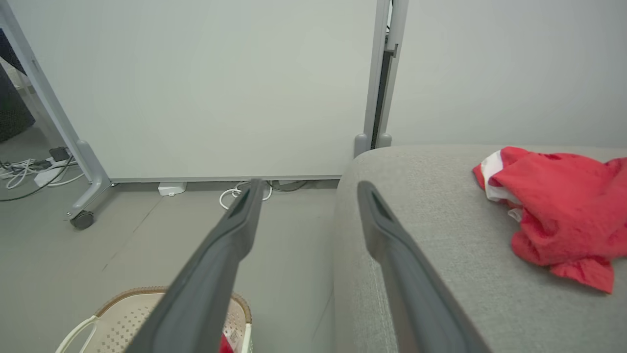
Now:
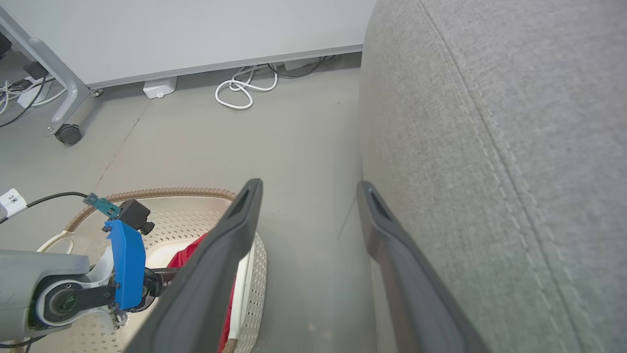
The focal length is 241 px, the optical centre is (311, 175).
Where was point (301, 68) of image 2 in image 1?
[292, 184]
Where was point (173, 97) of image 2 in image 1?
[182, 197]
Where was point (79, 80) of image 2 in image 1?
[105, 175]
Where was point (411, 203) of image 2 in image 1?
[351, 312]
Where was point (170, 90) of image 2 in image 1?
[181, 190]
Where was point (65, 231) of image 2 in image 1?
[94, 316]
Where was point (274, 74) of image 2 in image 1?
[269, 187]
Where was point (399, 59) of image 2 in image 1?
[351, 225]
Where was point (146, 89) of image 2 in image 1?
[160, 188]
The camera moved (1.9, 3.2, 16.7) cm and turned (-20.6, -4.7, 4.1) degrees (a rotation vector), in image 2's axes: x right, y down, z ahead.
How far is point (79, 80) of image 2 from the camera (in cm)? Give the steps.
In image 1: (105, 175)
Lens distortion: too large to triangulate
Estimated depth ≈ 71.6 cm
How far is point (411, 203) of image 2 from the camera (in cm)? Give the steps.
In image 1: (351, 312)
Lens distortion: small
Without the rotation = (351, 312) rotated by (20.6, 4.7, -4.1) degrees = (372, 211)
Shift in x = 372 - 411 = -39 px
Pixels from centre = 372 - 311 = 61 px
Depth = (focal length * move right - pixels from centre * move ahead) / shift = (241 * 1.9 - 61 * 16.7) / (-39) = (457.9 - 1018.7) / (-39) = -560.8 / (-39) = 14.4 cm
